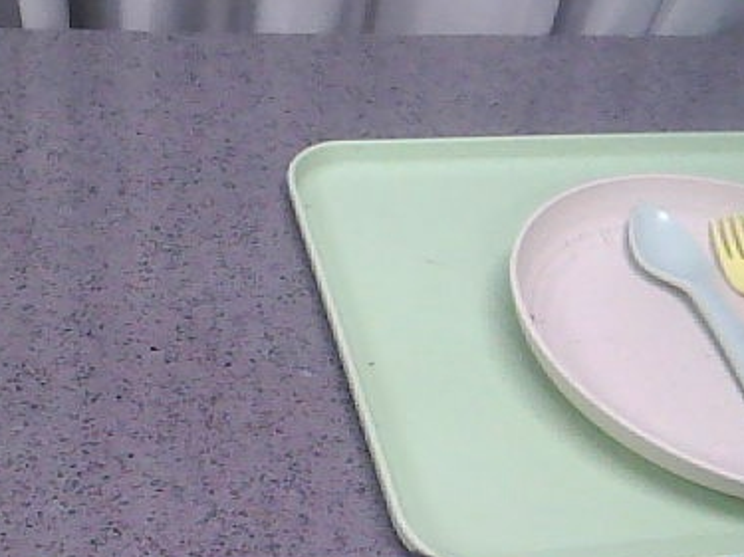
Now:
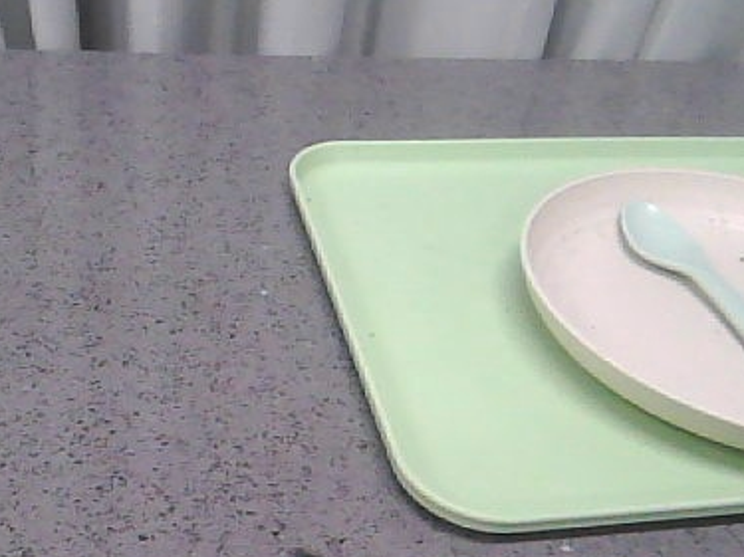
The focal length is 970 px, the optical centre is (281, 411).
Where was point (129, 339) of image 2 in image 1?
[123, 370]
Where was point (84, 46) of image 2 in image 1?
[72, 24]
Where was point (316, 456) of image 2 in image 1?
[314, 503]
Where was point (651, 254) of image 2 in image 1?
[654, 267]
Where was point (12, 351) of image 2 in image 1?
[3, 385]
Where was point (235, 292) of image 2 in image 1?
[231, 314]
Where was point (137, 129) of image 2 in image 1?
[130, 123]
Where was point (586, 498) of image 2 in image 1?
[586, 548]
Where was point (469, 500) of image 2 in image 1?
[467, 554]
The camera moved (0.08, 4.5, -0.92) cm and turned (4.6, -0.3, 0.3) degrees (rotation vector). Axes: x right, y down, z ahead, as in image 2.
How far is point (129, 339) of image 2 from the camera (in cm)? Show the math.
Match in image 1: (123, 370)
Lens distortion: small
With the camera's turn undone = (123, 370) rotated by (-4.6, 0.3, -0.3) degrees = (128, 449)
Disparity in y = 449 - 339 = 110 px
Pixels from centre = 449 - 411 = 38 px
Depth = (focal length * move down - pixels from centre * move ahead) / disparity = (970 * 4.5 - 38 * (-0.92)) / 110 = (4365 - (-34.96)) / 110 = 4399.96 / 110 = 40.0 cm
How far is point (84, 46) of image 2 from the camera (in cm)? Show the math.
Match in image 1: (72, 24)
Lens distortion: small
With the camera's turn undone = (72, 24) rotated by (-4.6, 0.3, -0.3) degrees = (81, 113)
Disparity in y = 113 - 46 = 67 px
Pixels from centre = 113 - 411 = -298 px
Depth = (focal length * move down - pixels from centre * move ahead) / disparity = (970 * 4.5 - (-298) * (-0.92)) / 67 = (4365 - 274.16) / 67 = 4090.84 / 67 = 61.1 cm
